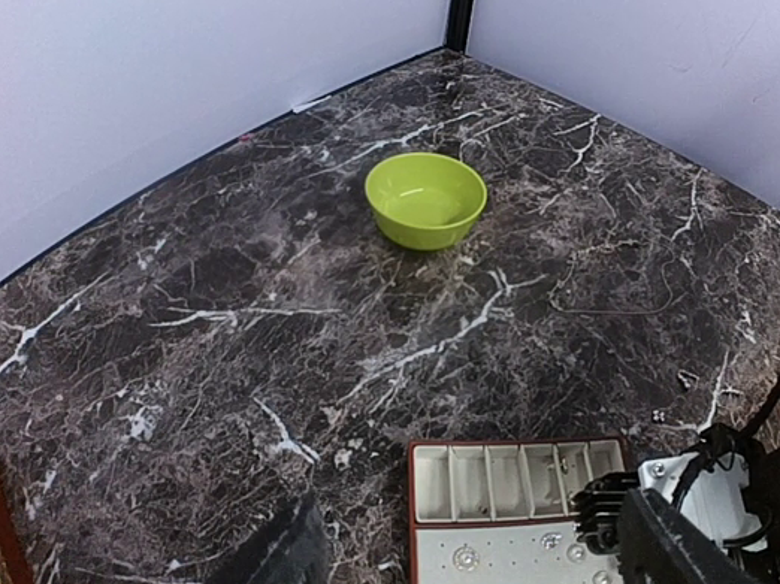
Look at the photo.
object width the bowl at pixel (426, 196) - 4.3 in.
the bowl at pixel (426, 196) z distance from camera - 20.5 in.
